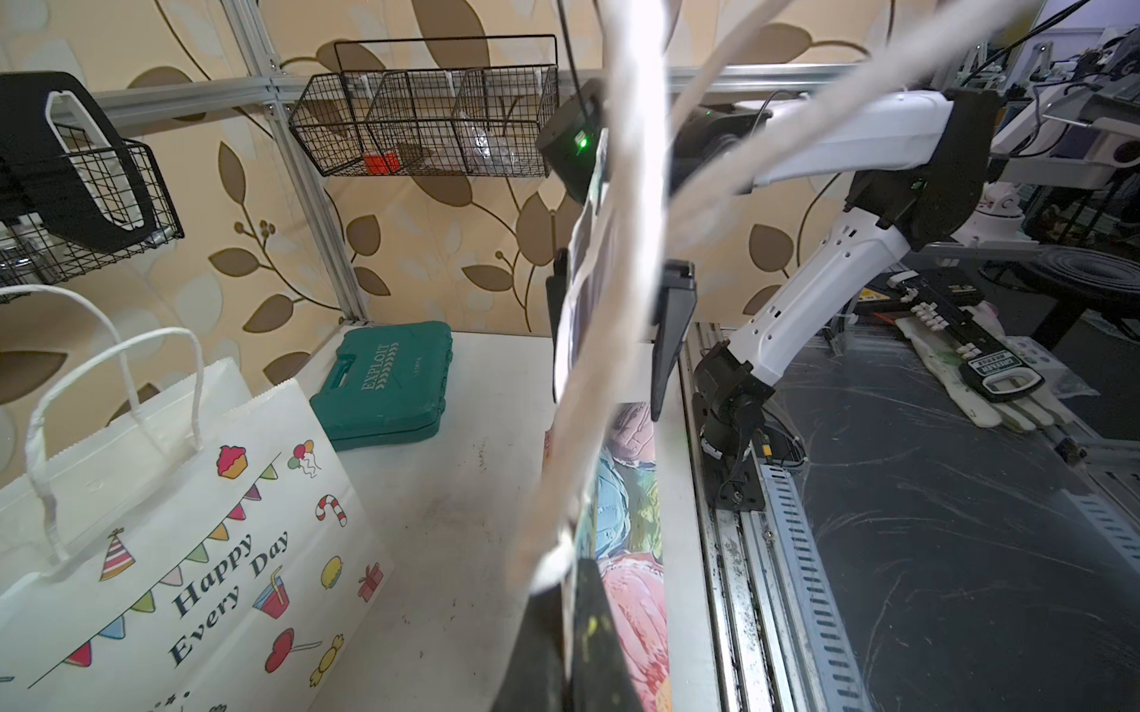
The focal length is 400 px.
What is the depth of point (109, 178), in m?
0.358
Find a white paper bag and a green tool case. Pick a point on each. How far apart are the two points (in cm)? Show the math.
White paper bag: at (208, 609), depth: about 26.9 cm
Green tool case: at (377, 404), depth: about 58.4 cm
Gap across the image: about 10.0 cm
Depth gap = 58.4 - 26.9 = 31.5 cm
Straight-line distance = sqrt(gap across the image^2 + depth gap^2) = sqrt(10.0^2 + 31.5^2) = 33.0 cm
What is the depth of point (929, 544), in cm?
46.1
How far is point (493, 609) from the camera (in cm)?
42.3
